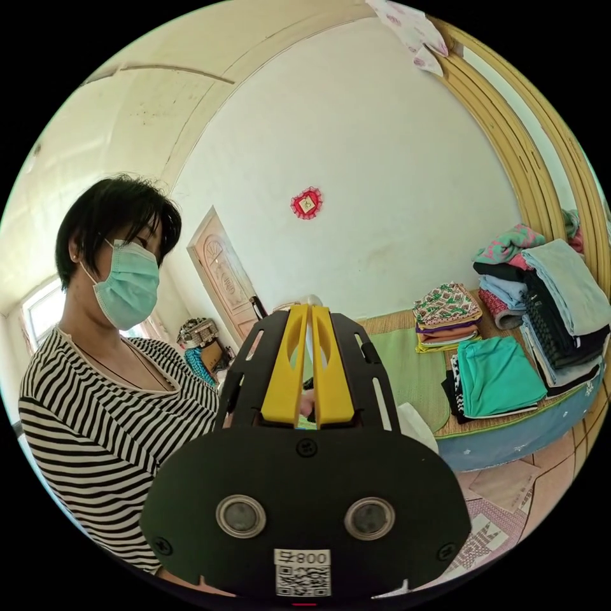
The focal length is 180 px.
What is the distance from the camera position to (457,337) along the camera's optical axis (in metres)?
0.604

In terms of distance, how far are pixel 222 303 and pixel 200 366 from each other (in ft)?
3.697

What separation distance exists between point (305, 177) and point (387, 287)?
40.54 inches

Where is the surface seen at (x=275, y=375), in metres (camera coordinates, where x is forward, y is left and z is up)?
(0.072, 0.013, -0.028)

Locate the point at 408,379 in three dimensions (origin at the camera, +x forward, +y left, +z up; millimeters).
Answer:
(646, -430, -297)

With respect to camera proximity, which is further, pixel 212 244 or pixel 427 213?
pixel 212 244

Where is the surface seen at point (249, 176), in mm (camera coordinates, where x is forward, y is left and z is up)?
(1327, 530, 1220)

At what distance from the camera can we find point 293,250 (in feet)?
4.874

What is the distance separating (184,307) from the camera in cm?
310.8

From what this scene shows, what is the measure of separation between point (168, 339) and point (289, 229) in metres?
3.023

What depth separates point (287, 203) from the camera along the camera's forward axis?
130.6 centimetres

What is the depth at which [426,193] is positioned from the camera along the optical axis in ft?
2.641

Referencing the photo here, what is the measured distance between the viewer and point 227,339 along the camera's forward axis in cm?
274.0

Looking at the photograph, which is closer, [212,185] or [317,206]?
[317,206]

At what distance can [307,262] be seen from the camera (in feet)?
4.831

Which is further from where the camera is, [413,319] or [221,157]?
[221,157]

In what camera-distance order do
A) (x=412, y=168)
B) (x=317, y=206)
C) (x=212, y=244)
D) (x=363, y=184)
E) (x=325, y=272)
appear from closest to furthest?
(x=412, y=168)
(x=363, y=184)
(x=317, y=206)
(x=325, y=272)
(x=212, y=244)

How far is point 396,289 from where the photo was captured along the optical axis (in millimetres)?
1182

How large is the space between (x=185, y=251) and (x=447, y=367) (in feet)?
10.873

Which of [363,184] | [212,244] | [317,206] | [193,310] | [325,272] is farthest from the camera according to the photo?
[193,310]

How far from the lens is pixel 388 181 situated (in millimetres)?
887

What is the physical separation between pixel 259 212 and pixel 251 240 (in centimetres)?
31.0

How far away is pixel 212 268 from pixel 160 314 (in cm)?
155.7
